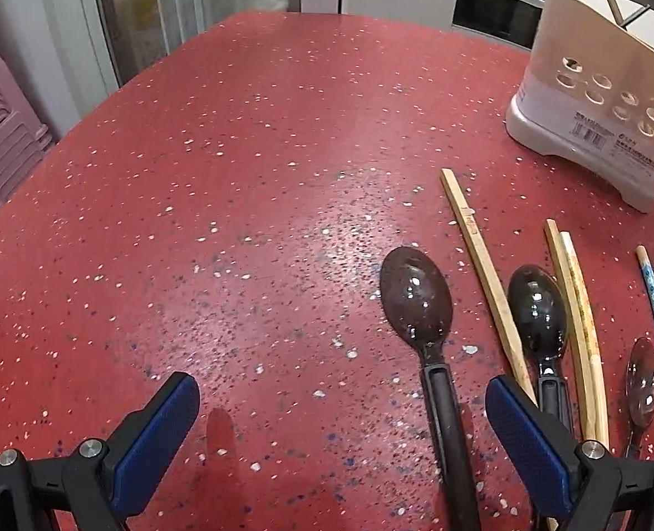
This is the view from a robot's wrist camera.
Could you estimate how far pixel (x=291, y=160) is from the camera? 207 mm
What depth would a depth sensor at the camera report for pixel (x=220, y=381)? 133 mm
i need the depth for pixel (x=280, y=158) 209 mm
